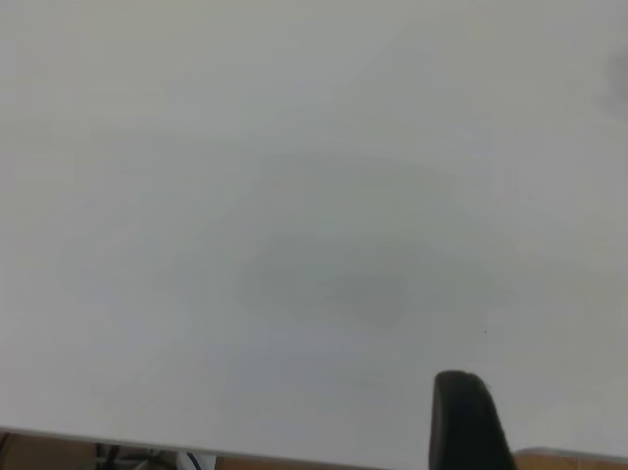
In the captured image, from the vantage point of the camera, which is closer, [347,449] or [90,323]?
[347,449]

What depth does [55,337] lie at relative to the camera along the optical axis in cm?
48.7

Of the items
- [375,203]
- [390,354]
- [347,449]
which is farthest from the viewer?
[375,203]

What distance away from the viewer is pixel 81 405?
46.7 centimetres

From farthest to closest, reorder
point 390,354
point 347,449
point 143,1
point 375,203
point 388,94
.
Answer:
1. point 143,1
2. point 388,94
3. point 375,203
4. point 390,354
5. point 347,449

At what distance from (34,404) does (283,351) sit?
0.161 metres

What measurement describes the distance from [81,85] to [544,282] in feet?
1.264

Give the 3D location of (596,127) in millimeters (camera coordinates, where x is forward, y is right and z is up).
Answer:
(577, 223, 85)

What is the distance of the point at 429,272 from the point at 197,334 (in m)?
0.168

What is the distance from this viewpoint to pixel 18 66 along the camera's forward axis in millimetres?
591

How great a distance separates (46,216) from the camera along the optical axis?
0.530m

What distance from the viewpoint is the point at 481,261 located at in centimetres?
52.1

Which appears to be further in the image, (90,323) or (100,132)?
(100,132)

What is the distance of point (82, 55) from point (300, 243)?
0.801ft

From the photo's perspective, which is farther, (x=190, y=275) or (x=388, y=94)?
(x=388, y=94)

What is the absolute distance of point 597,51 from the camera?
61.3cm

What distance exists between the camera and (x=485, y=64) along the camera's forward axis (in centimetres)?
60.4

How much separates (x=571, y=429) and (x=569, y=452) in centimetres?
1.5

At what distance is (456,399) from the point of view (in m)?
0.112

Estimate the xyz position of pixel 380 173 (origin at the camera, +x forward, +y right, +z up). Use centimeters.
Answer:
(55.3, 5.1, 4.7)

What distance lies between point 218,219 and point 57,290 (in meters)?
0.121

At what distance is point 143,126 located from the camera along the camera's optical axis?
0.568 meters

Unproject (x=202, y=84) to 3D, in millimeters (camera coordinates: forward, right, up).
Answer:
(588, -89, 120)
